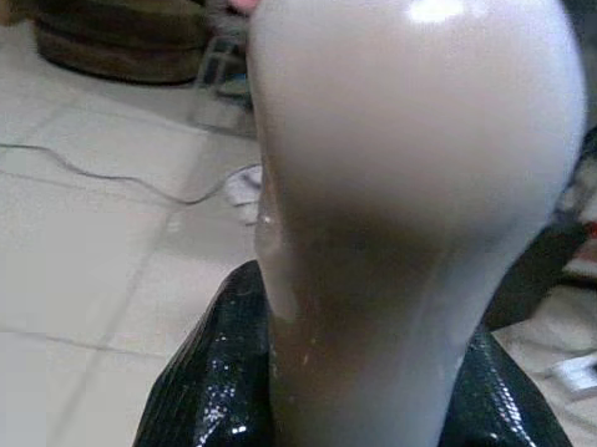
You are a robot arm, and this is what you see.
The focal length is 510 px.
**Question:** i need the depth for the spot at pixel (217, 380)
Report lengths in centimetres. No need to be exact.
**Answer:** The depth is 6 cm.

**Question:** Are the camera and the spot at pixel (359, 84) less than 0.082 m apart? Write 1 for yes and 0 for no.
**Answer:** 1

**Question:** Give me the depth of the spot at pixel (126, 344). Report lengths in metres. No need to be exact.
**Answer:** Looks like 0.90 m.

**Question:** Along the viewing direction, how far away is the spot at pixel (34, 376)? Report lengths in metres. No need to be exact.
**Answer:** Depth: 0.82 m.

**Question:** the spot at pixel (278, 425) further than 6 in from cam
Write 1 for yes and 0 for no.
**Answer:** 0

